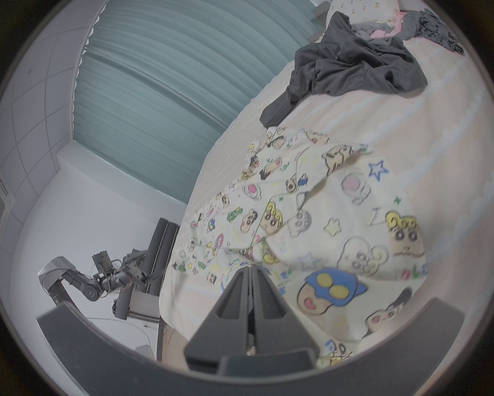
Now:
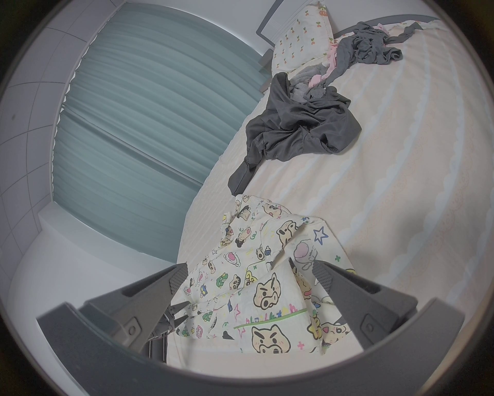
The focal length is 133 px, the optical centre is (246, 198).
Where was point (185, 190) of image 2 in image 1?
[210, 131]
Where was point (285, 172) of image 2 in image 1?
[335, 105]
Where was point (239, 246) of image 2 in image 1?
[264, 178]
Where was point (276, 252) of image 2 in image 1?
[317, 180]
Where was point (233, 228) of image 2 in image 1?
[260, 159]
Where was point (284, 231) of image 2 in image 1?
[333, 155]
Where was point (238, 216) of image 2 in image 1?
[270, 144]
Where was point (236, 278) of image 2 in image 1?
[252, 213]
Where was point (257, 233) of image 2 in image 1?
[290, 163]
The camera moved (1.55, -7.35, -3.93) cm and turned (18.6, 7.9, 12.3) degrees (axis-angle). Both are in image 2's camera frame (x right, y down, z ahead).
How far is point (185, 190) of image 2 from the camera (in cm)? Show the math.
In image 1: (210, 131)
Lens distortion: too large to triangulate
Depth by eye ≈ 159.5 cm
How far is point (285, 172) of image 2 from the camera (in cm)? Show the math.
In image 1: (335, 105)
Lens distortion: too large to triangulate
Depth by eye ≈ 30.6 cm
